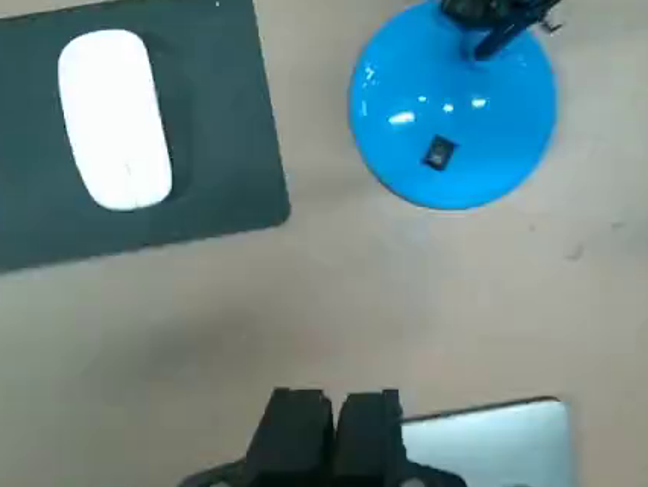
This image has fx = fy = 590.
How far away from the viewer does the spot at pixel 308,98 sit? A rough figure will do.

approximately 39 centimeters

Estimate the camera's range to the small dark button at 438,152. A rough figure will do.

approximately 35 centimeters

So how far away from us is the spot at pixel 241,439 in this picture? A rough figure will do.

approximately 41 centimeters

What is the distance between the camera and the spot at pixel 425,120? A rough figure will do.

approximately 38 centimeters

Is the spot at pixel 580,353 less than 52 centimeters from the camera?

yes

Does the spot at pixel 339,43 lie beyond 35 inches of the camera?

no

